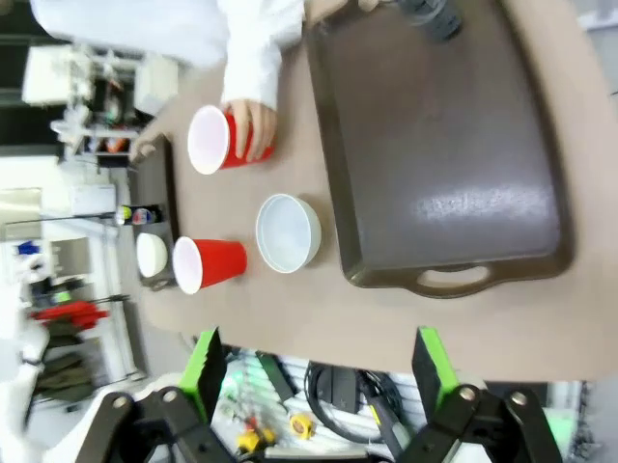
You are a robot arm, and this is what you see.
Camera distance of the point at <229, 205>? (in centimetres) It's 65.5 centimetres away.
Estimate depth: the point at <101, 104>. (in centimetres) 252.3 centimetres from the camera.
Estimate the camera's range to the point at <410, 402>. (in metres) That's 0.585 metres.
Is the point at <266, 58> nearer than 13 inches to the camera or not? No.
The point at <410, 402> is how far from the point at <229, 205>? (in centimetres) That's roughly 50.6 centimetres.
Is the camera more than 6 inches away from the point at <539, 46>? Yes.
